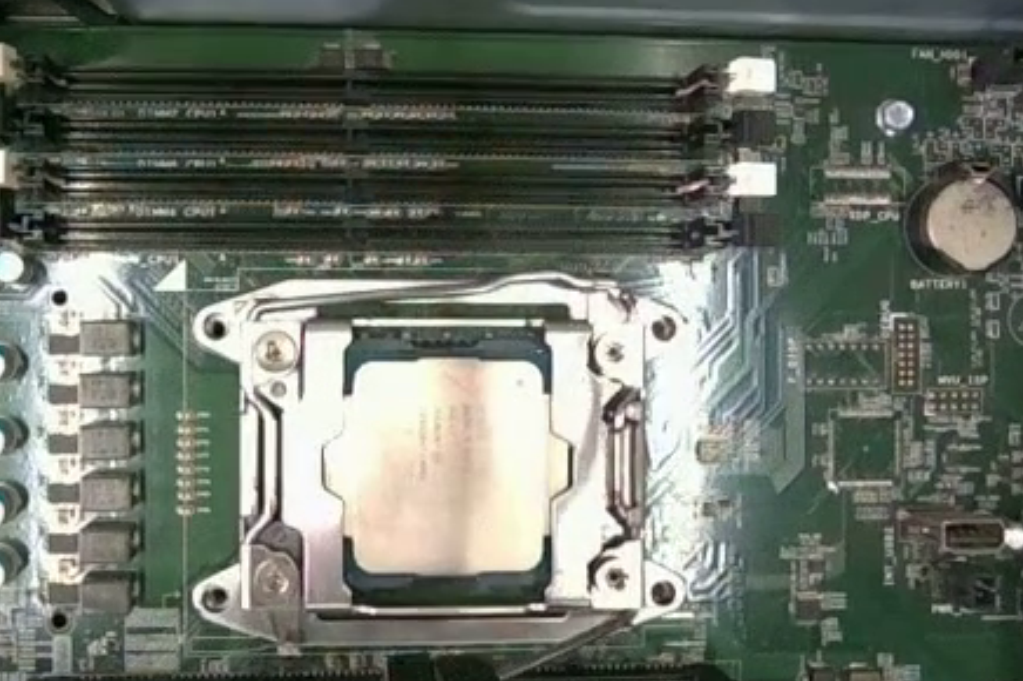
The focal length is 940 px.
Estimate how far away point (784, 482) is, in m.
0.20
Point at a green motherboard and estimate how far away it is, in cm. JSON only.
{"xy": [862, 461], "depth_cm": 20.1}
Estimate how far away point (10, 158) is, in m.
0.17
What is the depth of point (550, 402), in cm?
19.0
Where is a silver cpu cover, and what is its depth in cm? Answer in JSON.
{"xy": [444, 433], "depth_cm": 18.7}
